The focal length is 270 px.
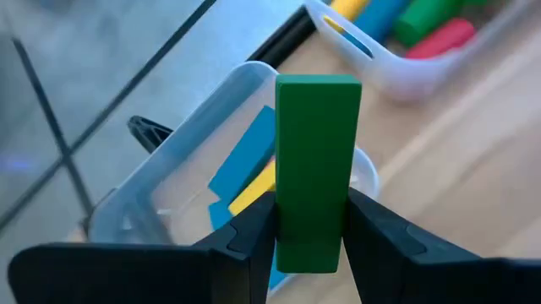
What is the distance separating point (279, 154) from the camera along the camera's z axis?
86mm

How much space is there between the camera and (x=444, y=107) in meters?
0.224

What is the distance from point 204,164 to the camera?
293 millimetres

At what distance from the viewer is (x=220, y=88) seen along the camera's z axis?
279 millimetres

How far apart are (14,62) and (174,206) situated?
285.9cm

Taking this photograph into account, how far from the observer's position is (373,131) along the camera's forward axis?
0.240 metres

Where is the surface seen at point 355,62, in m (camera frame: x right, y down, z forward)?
(0.073, -0.081, 0.241)

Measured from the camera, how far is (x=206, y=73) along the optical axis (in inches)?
56.47

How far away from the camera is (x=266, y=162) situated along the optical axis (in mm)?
242

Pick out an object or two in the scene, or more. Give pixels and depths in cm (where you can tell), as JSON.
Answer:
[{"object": "long green block", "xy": [317, 160], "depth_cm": 8.6}, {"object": "clear bin", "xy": [199, 118]}]

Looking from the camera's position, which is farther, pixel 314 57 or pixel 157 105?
pixel 157 105

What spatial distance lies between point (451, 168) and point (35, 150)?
2.375 m

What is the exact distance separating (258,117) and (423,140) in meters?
0.141

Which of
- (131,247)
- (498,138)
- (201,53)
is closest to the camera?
(131,247)

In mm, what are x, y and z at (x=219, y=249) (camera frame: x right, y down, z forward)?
(-11, 20, 58)

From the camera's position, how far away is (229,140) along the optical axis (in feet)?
0.948

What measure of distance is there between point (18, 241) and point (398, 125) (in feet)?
7.523

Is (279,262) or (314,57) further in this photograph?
(314,57)
